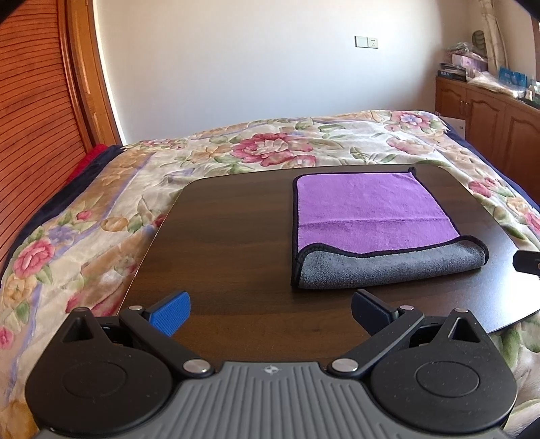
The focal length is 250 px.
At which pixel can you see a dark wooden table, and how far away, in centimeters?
[219, 243], 39.2 centimeters

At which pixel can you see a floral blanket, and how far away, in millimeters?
[101, 216], 518 millimeters

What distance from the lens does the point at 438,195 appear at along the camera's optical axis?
434 mm

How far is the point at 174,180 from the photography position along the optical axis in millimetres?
643

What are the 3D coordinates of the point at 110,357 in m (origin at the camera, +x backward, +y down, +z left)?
(-0.056, 0.036, 0.048)

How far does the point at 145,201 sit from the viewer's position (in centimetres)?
56.7

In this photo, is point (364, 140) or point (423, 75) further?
point (423, 75)

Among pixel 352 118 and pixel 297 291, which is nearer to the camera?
pixel 297 291

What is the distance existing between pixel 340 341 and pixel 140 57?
6.599ft

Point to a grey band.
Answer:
(388, 270)

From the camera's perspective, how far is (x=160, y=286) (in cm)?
33.0

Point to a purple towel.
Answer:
(368, 209)

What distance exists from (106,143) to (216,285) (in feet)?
5.743

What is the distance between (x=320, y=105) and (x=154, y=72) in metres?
1.224

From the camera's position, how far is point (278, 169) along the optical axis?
2.104ft

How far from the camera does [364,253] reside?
12.72 inches

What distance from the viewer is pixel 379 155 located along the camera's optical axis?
2.077 ft

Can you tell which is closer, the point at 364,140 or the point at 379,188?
the point at 379,188

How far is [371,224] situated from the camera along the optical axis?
38.1 centimetres

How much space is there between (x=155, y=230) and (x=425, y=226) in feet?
1.636

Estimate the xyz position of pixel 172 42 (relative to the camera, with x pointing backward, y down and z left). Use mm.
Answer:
(-1251, -1322, 690)

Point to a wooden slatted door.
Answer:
(30, 118)
